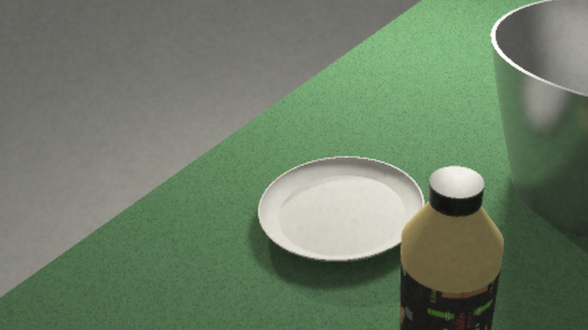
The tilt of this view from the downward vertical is 56 degrees.
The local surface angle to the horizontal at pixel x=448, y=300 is 90 degrees.
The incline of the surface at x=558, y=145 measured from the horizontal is 77 degrees.
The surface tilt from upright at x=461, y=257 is 32 degrees.
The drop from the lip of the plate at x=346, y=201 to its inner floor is 1.2 cm.
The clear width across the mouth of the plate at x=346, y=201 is 14.6 cm.
